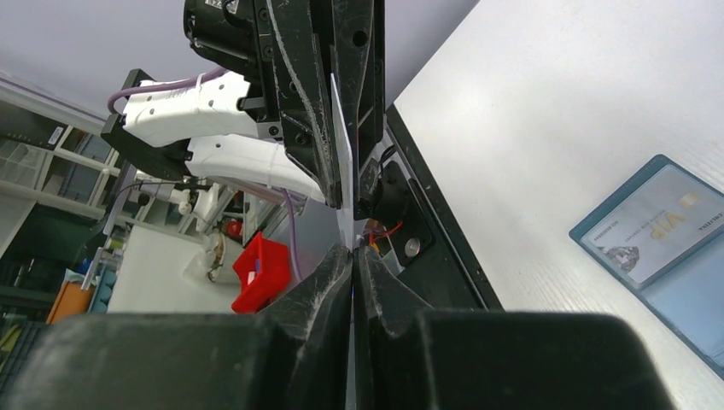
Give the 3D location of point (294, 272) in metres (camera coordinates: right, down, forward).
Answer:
(-0.144, 0.156, 0.829)

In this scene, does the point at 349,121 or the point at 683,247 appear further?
the point at 683,247

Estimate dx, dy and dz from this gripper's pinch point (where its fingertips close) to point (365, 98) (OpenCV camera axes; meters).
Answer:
(0.006, -0.078, 0.060)

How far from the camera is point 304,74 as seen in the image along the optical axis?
0.173 m

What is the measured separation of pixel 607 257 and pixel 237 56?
356 millimetres

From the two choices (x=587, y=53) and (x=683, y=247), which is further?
(x=587, y=53)

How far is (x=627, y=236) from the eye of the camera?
1.054ft

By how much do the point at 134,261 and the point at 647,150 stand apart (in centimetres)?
316.4

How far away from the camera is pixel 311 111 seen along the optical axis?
0.171 meters

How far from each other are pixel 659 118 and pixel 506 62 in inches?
9.28

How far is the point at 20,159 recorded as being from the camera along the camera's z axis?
2.619 m

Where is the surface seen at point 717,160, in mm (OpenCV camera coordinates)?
(304, -37, 309)

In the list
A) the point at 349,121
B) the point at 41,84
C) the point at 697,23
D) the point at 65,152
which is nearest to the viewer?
the point at 349,121

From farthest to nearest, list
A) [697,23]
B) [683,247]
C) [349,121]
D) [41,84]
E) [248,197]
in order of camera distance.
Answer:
[248,197]
[41,84]
[697,23]
[683,247]
[349,121]

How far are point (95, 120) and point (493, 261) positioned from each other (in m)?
0.728

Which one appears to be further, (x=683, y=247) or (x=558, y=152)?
(x=558, y=152)

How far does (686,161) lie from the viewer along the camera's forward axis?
1.068 ft

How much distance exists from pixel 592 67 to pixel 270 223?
2.766ft

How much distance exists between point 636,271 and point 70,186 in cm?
345.1

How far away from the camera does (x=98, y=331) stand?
0.032 m

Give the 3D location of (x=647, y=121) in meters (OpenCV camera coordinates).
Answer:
(0.286, -0.081, 0.361)

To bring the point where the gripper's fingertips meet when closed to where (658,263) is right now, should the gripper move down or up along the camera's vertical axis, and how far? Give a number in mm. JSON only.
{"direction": "down", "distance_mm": 32}

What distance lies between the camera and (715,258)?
0.927ft

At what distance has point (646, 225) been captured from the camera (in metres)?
0.314

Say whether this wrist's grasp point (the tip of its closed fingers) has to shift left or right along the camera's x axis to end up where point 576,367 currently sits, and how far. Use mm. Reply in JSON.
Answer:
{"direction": "right", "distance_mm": 21}

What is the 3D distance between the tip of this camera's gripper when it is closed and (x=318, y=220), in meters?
0.688

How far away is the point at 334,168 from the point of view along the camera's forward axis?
159mm
